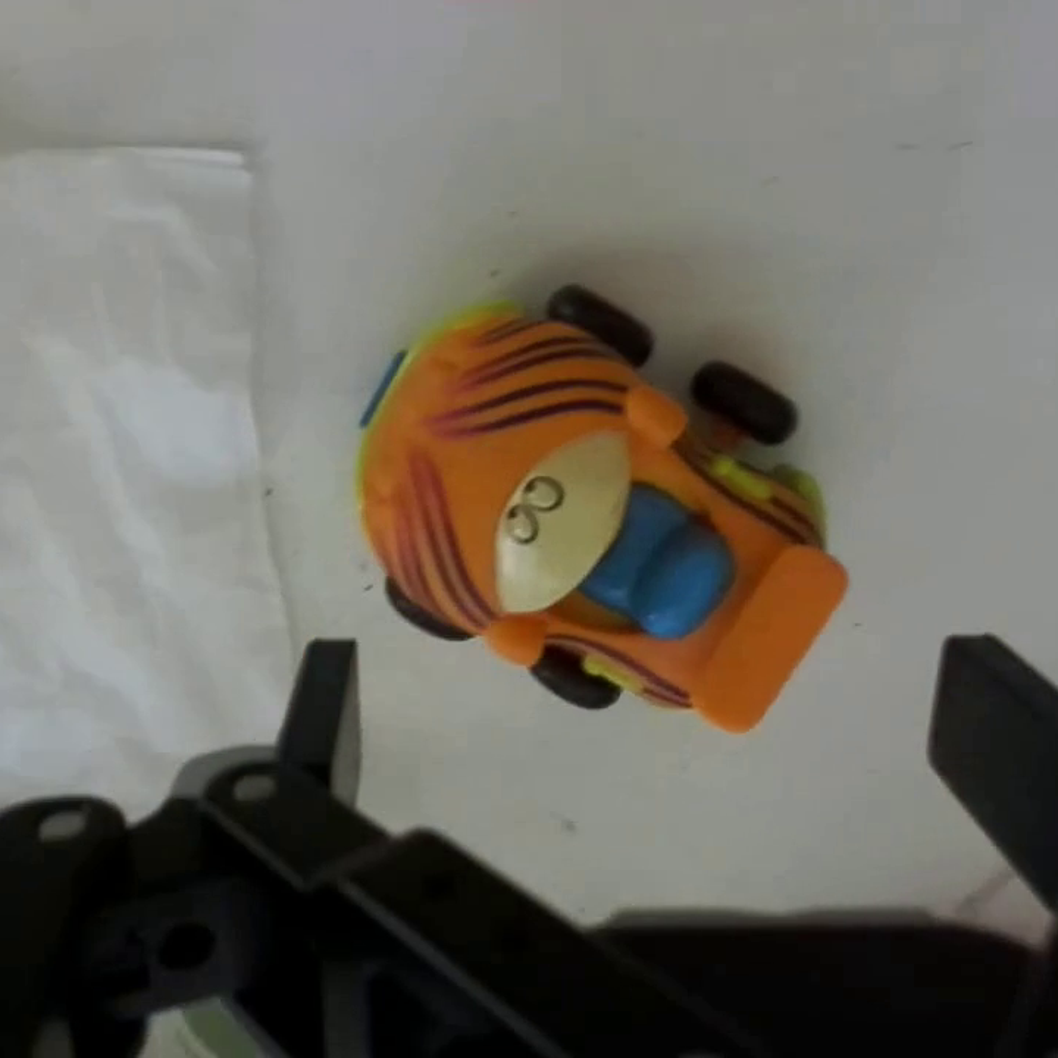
What does the orange toy car measure lengthwise? In m, please. Use a full sentence.
Answer: End to end, the orange toy car spans about 0.119 m.
How wide is the orange toy car where the fingers would close on it? In m, please. Use a full sentence.
Answer: For the orange toy car, the width is 0.069 m.
Looking at this photo, what's the depth of the orange toy car? In m, please. Use a full sentence.
Answer: In this image, the depth of the orange toy car is roughly 0.234 m.
